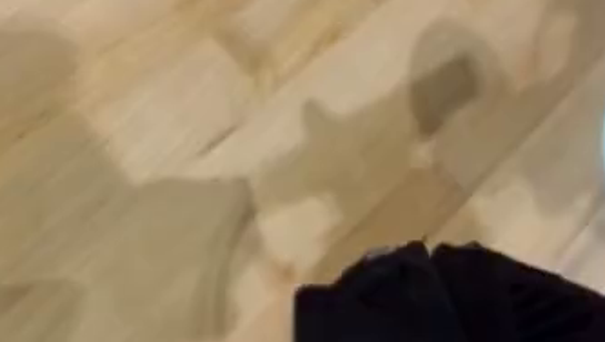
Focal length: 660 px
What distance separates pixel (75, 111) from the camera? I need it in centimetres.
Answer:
31.1 cm
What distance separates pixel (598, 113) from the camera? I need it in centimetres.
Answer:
50.7 cm
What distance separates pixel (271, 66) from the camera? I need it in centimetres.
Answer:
36.4 cm
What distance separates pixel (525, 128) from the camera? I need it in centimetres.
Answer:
46.7 cm
